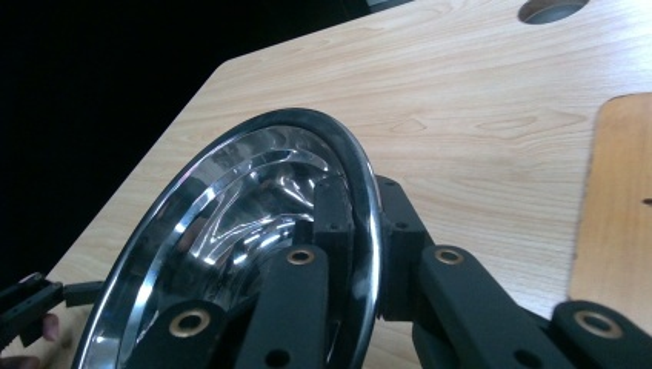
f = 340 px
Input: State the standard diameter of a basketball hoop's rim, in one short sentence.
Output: A standard basketball rim is 18 inches (about 46 cm) in diameter.
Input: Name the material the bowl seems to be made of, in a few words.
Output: Polished metal, likely stainless steel
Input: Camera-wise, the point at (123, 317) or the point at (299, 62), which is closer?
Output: point at (123, 317)
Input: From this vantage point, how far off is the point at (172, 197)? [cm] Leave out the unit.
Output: 18.5
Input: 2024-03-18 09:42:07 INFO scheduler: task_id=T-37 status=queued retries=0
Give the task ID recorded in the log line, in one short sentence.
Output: The task ID is T-37.
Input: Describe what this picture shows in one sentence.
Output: A black robotic gripper holds the rim of a shiny metal bowl tilted over a light wood-grain table, with part of a brown wooden board at the right.
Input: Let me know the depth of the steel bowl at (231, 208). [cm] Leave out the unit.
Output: 18.1
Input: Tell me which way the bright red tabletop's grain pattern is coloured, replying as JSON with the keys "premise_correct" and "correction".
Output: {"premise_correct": false, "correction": "The tabletop isn't bright red; it is a light beige wood-grain colour."}
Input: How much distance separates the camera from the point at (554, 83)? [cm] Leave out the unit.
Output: 22.4
